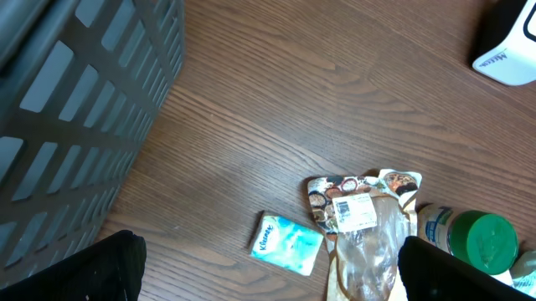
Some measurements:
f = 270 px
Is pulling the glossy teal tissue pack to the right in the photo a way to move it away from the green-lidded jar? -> no
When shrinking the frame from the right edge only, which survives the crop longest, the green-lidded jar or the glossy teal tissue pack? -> the glossy teal tissue pack
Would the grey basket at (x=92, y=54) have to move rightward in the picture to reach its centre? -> yes
